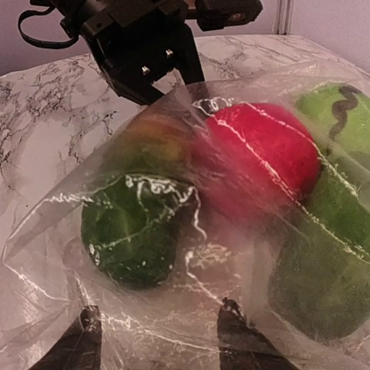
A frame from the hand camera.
Forward distance along the gripper's axis, fingertips to the fake food near (264, 158)? (Unit: cm) Round it. Return JSON. -> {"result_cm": 5}
Distance and direction, both horizontal and vertical, from the gripper's aim to the fake food near (264, 158)? (Unit: cm) Round it. Return JSON. Count left and up as positive. -> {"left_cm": -5, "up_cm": 5}
